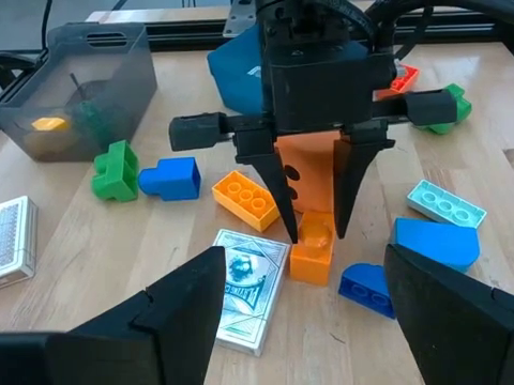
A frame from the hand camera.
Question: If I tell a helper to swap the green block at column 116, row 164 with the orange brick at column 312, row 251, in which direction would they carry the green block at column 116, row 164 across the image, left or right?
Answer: right

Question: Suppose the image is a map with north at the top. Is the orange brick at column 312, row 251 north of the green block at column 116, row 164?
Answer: no

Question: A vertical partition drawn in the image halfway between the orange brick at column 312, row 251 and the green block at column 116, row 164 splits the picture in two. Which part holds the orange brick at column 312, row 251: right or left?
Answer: right

